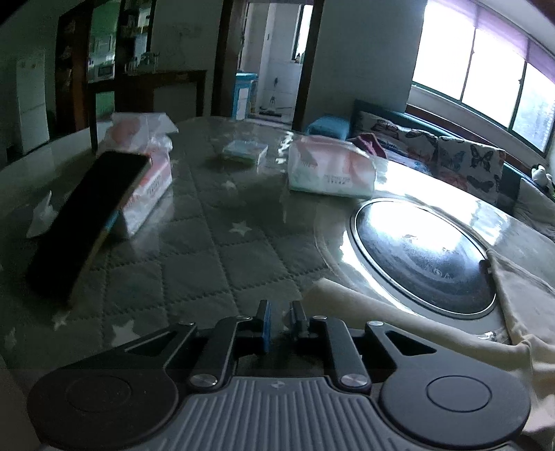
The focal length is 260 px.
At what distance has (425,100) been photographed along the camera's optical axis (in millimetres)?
2006

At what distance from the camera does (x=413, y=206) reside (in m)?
0.398

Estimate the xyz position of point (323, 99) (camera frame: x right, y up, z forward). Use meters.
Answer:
(0.343, 1.144, 1.811)

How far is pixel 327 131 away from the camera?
4.067 feet

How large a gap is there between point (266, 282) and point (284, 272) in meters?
0.021

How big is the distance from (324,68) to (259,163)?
1.796m

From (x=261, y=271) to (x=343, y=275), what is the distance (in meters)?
0.078

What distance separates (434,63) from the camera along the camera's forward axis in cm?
182.2

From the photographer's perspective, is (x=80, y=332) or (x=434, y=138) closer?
(x=80, y=332)

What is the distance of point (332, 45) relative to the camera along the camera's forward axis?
5.030 feet

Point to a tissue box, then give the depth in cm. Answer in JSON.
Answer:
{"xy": [149, 188], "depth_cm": 25.2}

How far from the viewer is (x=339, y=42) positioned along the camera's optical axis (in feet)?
4.930

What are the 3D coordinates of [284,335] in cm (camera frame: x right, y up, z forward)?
(0.3, -6.3, 17.0)

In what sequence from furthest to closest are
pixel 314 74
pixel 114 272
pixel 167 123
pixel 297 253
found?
pixel 314 74
pixel 167 123
pixel 297 253
pixel 114 272

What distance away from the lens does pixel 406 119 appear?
1.605m

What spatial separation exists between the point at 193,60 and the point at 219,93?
455mm

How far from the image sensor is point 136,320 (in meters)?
0.168

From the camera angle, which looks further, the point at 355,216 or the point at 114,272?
the point at 355,216
